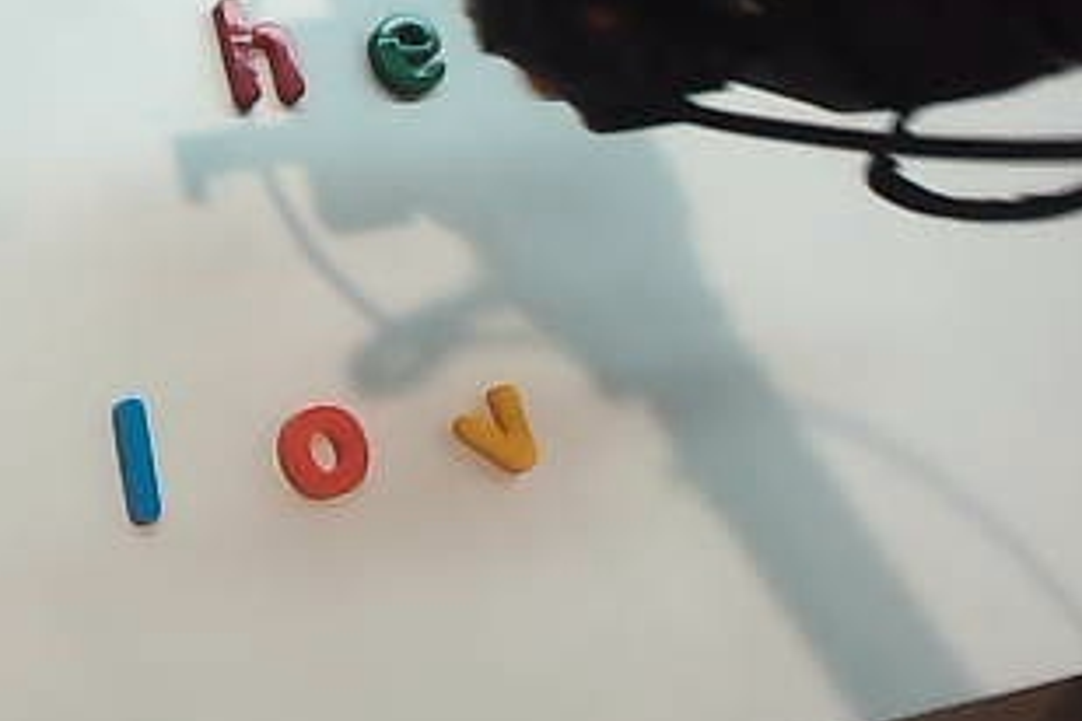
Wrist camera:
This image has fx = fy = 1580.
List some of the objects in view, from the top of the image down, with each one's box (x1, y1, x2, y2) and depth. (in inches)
- yellow letter v: [452, 385, 539, 472]; 17.5 in
- red letter o: [277, 406, 371, 500]; 16.4 in

